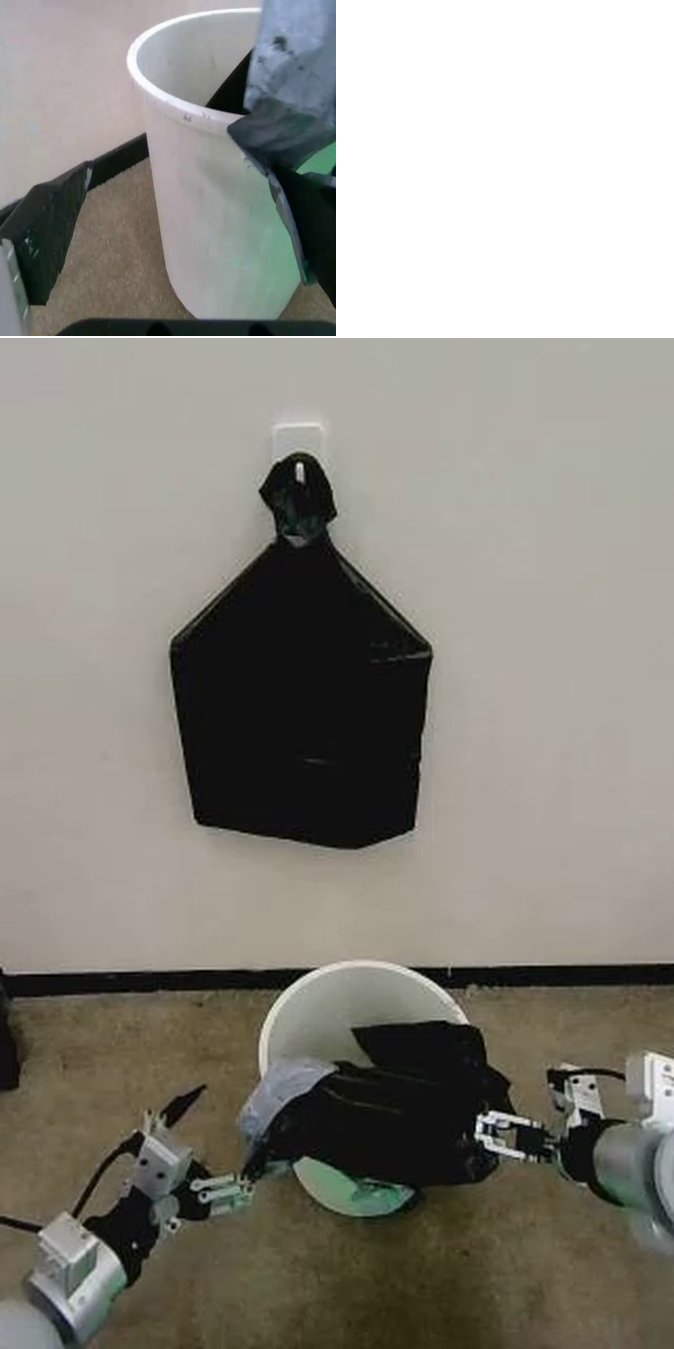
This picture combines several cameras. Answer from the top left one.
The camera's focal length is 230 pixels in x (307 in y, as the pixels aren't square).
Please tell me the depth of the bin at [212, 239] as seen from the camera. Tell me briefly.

The bin at [212, 239] sits about 23.4 centimeters away.

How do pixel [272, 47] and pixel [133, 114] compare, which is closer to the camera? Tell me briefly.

Pixel [272, 47] is closer to the camera.

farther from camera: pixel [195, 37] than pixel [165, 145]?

Yes

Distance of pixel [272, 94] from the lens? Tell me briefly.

About 9.4 centimeters from the camera.

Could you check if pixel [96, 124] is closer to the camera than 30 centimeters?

No

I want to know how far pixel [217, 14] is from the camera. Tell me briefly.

34.1 centimeters or so.

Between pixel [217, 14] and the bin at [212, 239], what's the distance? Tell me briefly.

That's roughly 25.4 centimeters.

